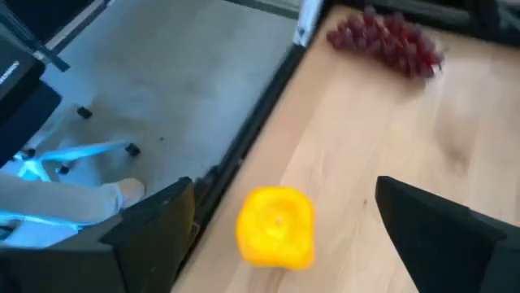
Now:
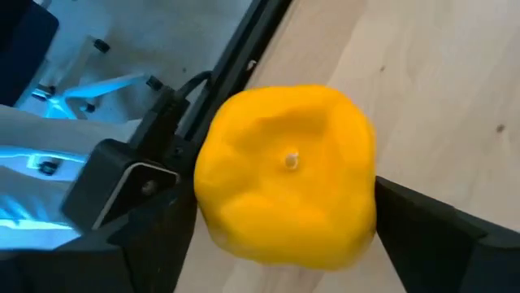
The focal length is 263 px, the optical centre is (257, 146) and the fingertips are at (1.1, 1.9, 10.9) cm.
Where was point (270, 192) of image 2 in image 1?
[269, 234]
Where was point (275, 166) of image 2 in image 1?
[272, 223]
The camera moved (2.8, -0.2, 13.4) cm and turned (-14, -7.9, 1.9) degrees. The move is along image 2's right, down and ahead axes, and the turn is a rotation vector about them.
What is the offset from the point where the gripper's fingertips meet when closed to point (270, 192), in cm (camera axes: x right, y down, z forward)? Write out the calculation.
In image 1: (269, 234)
Lens distortion: too large to triangulate
Depth by eye ≈ 8.7 cm
Right of the camera = (x − centre x) × depth / focal length = (270 − 257) × 8.7 / 263 = 0.4 cm
Down from the camera = (y − centre y) × depth / focal length = (192 − 146) × 8.7 / 263 = 1.5 cm
Offset = (right, down, depth) − fingertips = (0.4, 1.5, 8.7) − (1.1, 1.9, 10.9) = (-0.7, -0.4, -2.2) cm
Would the fingertips close on that exact spot? maybe
